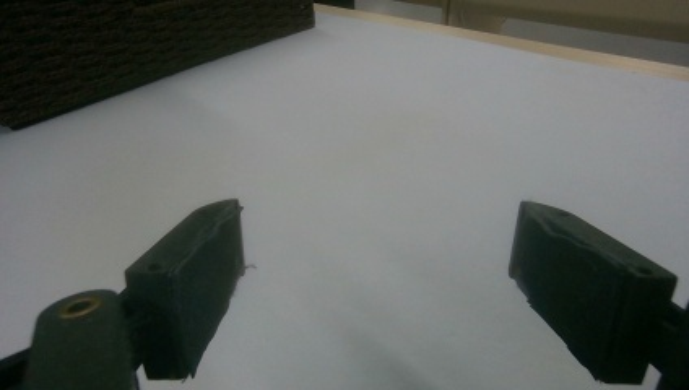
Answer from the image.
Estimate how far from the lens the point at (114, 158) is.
around 281mm

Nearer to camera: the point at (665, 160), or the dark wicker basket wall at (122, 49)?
the point at (665, 160)

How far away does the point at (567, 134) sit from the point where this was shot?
around 254mm

